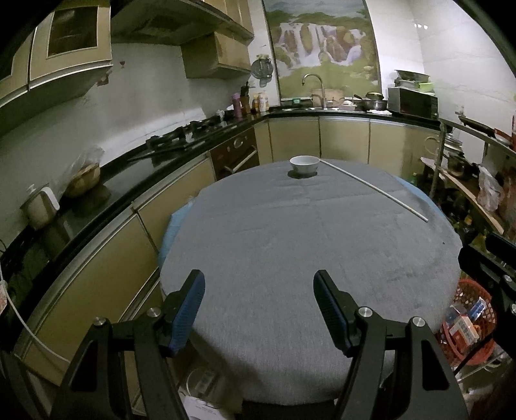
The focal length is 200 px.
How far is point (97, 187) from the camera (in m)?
0.58
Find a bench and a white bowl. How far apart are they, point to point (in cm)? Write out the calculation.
Bench: at (290, 251), depth ≈ 42.5 cm
White bowl: at (304, 165), depth ≈ 69.2 cm
Gap in the image plane ≈ 28.8 cm
Depth gap = 69.2 - 42.5 = 26.7 cm
Straight-line distance = √(gap in the image plane² + depth gap²) = √(28.8² + 26.7²) = 39.3 cm
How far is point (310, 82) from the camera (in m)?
1.69
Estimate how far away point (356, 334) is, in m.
0.06
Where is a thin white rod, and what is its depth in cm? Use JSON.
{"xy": [374, 187], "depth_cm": 60.1}
